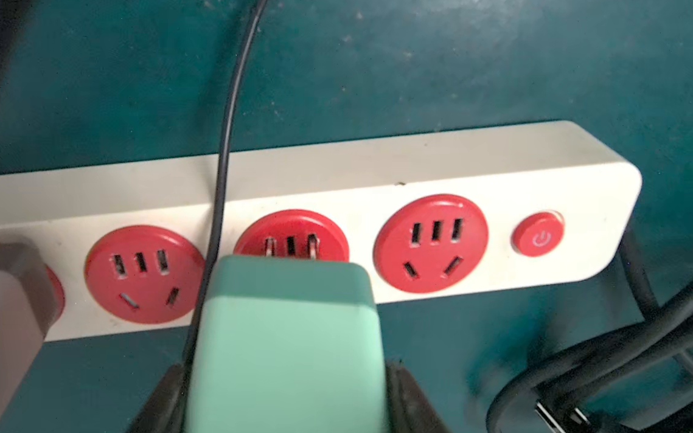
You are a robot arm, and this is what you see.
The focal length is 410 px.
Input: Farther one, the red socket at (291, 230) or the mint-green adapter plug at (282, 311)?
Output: I think the red socket.
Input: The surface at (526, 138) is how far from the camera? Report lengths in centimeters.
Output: Roughly 14.0 cm.
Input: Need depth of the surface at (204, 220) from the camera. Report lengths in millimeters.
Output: It's roughly 113 mm from the lens.
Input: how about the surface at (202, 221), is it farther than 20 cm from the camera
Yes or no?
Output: No.
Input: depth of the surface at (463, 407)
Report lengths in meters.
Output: I'd say 0.248 m.
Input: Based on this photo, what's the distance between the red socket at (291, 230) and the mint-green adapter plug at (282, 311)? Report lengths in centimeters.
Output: About 3.1 cm, straight-line.
